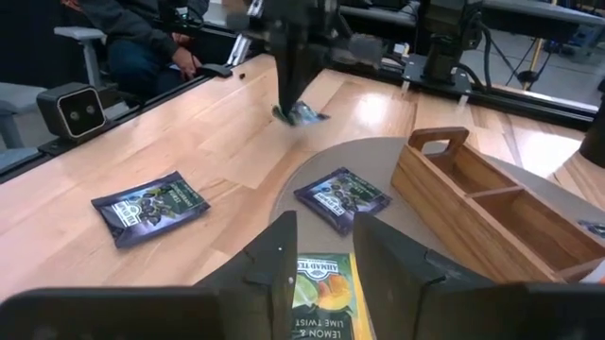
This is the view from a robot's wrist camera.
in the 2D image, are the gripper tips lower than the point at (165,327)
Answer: No.
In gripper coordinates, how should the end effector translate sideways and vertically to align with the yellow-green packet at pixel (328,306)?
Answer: 0.3 inches to the right; 3.9 inches down.
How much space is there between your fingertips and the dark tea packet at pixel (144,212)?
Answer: 7.7 inches.
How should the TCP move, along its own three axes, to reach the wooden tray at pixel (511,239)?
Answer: 5.4 inches to the right; 2.5 inches down; 3.4 inches forward.
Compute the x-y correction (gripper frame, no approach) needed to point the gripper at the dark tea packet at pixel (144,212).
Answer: 5.4 inches to the left; 2.5 inches down.
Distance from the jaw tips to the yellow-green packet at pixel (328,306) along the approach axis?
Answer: 2.4 inches.
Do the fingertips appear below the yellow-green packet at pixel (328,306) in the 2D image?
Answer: No.
